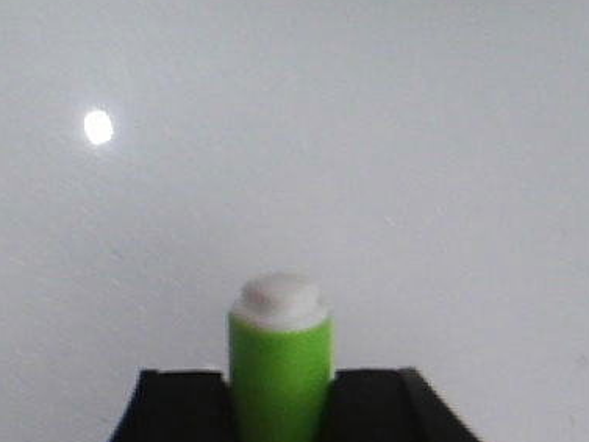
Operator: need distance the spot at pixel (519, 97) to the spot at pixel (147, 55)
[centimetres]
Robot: about 15.7 centimetres
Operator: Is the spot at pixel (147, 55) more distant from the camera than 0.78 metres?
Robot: no
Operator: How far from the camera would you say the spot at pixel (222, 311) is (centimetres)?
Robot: about 28.5 centimetres
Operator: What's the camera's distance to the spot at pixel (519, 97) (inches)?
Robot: about 12.8 inches
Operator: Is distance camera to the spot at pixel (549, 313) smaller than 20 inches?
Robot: yes
